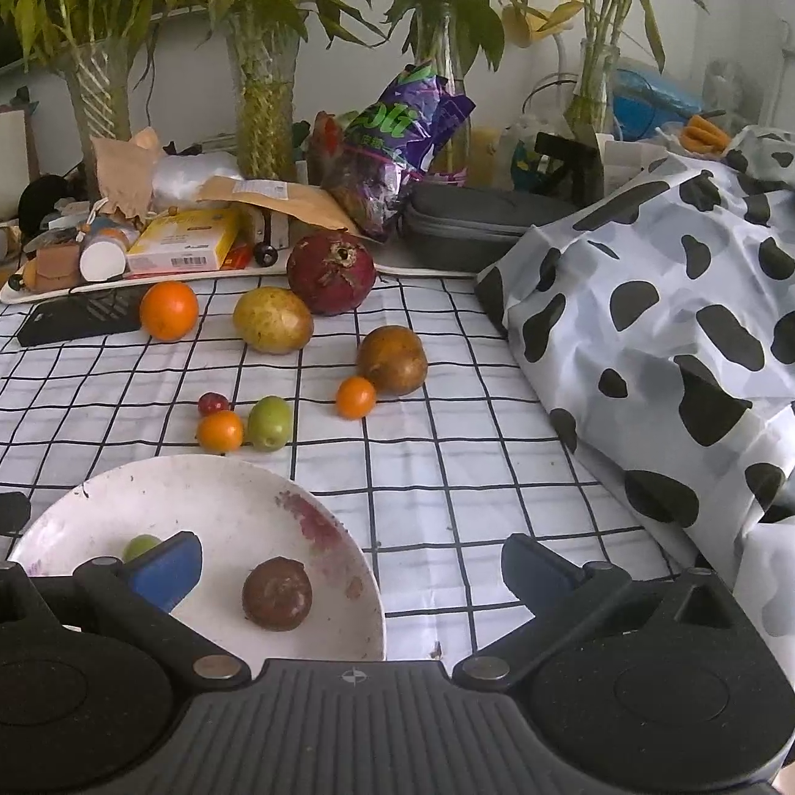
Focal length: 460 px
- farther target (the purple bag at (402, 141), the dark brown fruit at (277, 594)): the purple bag
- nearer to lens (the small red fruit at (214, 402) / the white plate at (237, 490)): the white plate
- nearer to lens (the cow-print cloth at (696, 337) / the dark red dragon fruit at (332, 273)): the cow-print cloth
